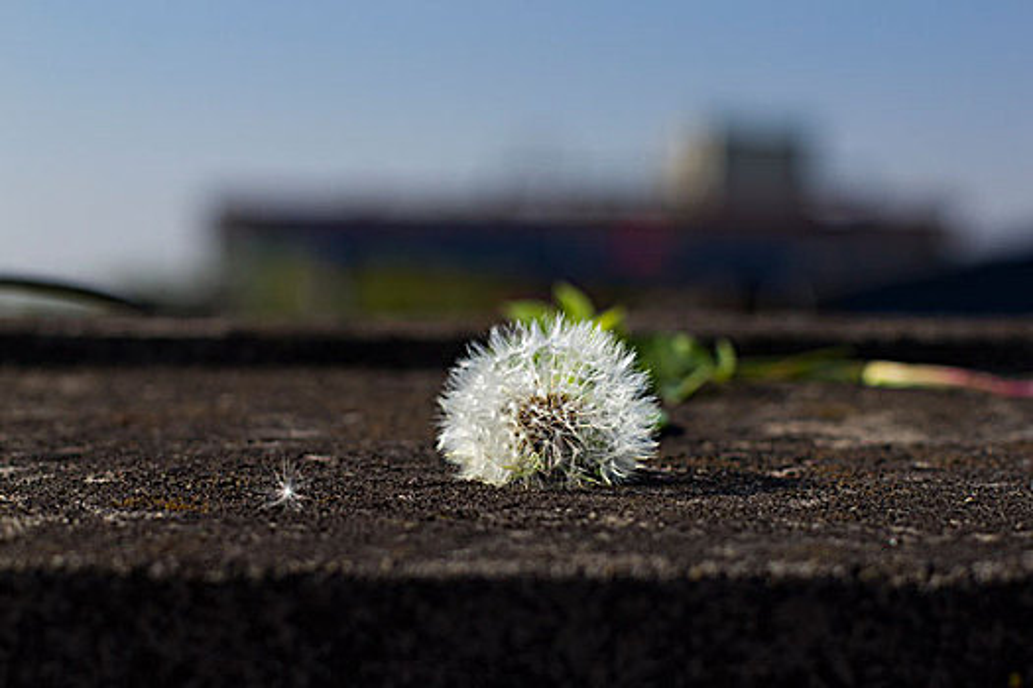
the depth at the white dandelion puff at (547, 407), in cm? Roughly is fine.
around 31 centimeters
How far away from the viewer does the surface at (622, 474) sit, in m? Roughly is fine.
around 0.31 meters
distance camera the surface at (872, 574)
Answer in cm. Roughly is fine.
around 30 centimeters
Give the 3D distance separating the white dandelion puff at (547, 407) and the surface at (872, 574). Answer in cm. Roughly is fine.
around 7 centimeters
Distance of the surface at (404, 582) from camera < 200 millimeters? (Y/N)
N
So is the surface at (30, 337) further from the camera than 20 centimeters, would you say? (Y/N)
Y
